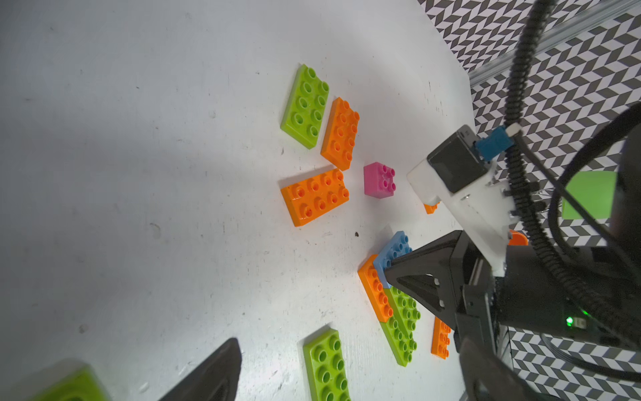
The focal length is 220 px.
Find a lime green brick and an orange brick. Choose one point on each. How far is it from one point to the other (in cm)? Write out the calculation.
Lime green brick: at (310, 91), depth ~ 19.9 cm
Orange brick: at (319, 194), depth ~ 19.8 cm
Difference in the image plane ~ 8.7 cm
Depth difference = 19.9 - 19.8 = 0.1 cm
Distance = sqrt(difference in the image plane**2 + depth difference**2) = sqrt(8.7**2 + 0.1**2) = 8.7 cm
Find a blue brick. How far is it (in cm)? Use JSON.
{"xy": [397, 247], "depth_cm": 26.8}
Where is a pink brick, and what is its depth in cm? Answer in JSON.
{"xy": [379, 174], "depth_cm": 25.3}
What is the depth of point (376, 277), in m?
0.24
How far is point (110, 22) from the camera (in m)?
0.12
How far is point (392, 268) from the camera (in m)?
0.23
